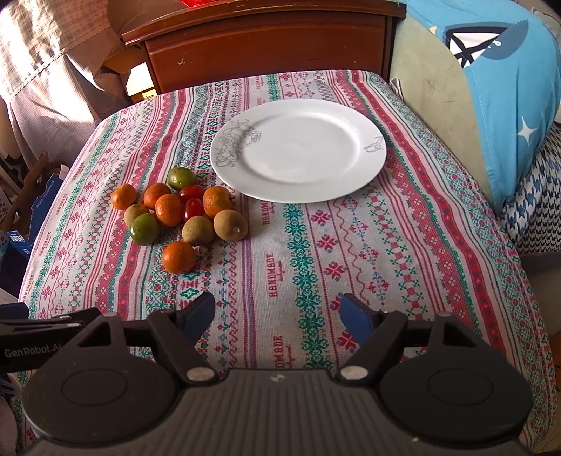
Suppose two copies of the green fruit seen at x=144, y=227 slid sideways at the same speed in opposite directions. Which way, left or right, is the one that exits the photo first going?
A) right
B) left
B

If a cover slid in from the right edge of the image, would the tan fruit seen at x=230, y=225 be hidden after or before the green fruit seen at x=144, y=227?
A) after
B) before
B

